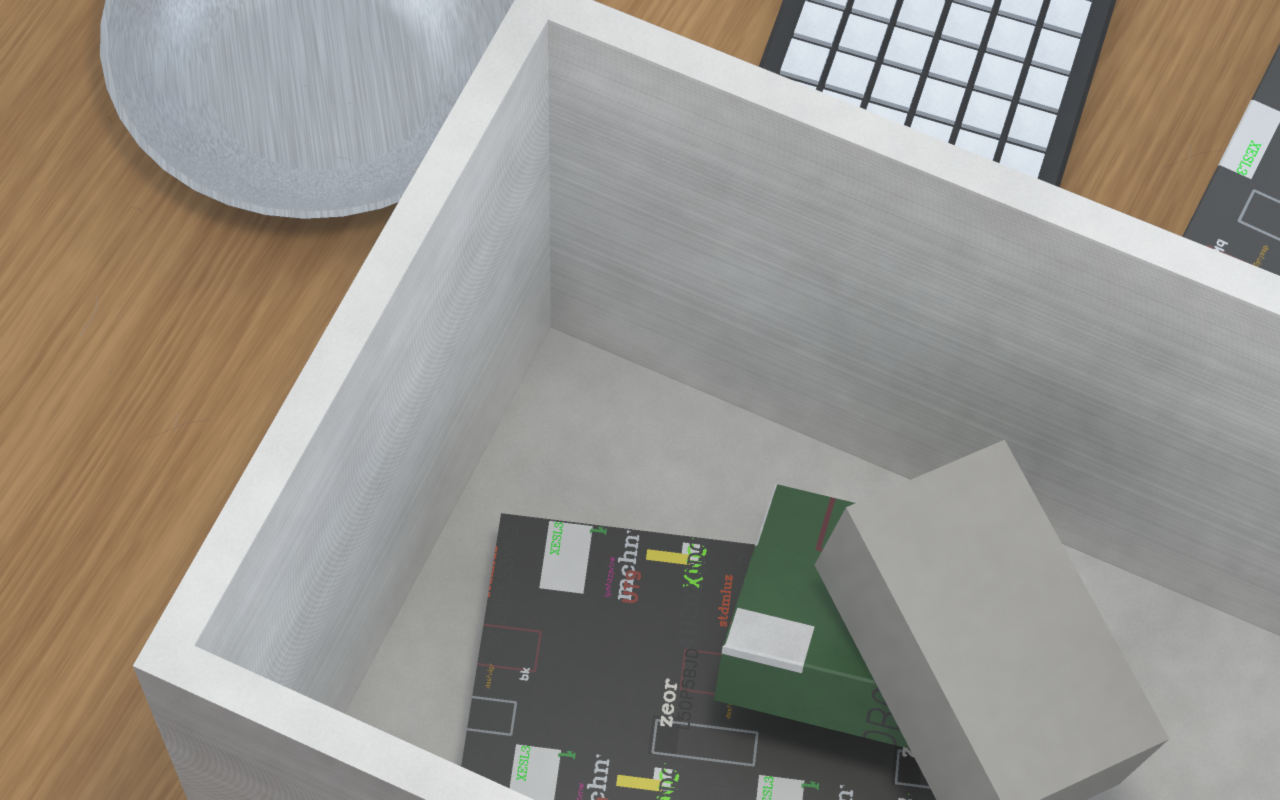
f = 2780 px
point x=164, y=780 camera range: 1.00 metres.
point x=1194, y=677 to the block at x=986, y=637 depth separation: 0.15 metres.
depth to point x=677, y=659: 0.99 metres.
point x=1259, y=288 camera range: 0.85 metres.
